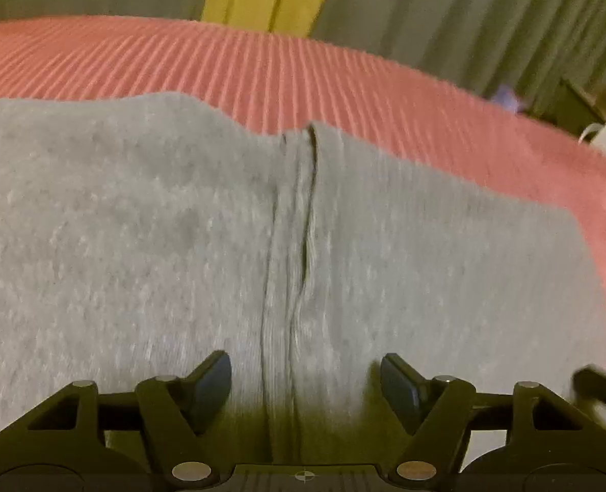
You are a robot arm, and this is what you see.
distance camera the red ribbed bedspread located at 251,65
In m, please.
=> 0.376m.
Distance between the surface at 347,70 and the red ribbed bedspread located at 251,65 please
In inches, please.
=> Just about 4.9in.
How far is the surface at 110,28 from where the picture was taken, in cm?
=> Depth: 38.3cm.
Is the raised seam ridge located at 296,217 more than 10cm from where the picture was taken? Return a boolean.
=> true
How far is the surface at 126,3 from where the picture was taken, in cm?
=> It's about 88.0cm away.
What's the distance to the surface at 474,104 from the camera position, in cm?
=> 49.6cm.
